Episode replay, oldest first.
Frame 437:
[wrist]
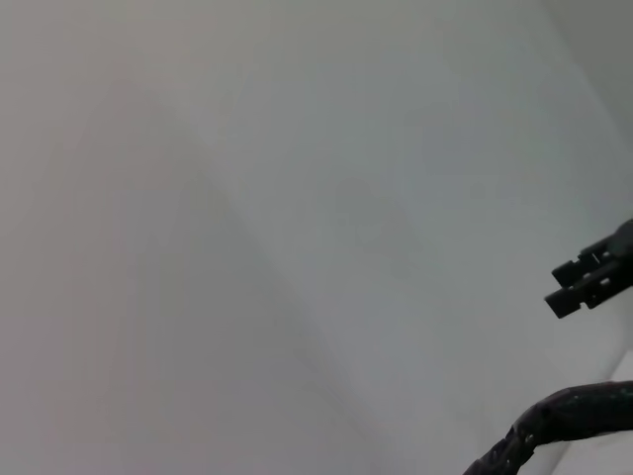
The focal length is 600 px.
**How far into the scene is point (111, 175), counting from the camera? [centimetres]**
Approximately 38.5 cm.

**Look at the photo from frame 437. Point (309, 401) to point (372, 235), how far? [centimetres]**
It comes to 16.1 cm.

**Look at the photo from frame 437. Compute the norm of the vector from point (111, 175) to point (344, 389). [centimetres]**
Around 23.0 cm, point to point.

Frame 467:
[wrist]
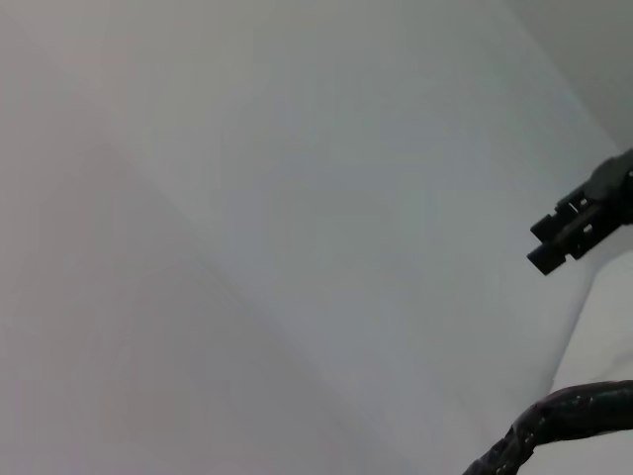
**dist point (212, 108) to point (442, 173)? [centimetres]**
roughly 27.9 cm

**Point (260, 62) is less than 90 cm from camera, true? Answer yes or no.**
yes

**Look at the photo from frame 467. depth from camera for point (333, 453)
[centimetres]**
It's about 41.8 cm away.

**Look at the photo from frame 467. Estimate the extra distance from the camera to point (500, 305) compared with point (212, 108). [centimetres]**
Close to 17.4 cm.

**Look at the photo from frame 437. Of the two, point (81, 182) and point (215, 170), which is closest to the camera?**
Closer: point (81, 182)

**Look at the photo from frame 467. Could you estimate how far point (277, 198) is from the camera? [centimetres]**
It's about 46.3 cm away.

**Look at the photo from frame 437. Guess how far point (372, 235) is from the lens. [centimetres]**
It's about 52.5 cm away.

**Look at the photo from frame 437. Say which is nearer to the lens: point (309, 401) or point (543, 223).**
The nearer one is point (309, 401).

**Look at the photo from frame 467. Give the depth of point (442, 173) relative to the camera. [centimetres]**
The camera is 63.0 cm from point (442, 173).

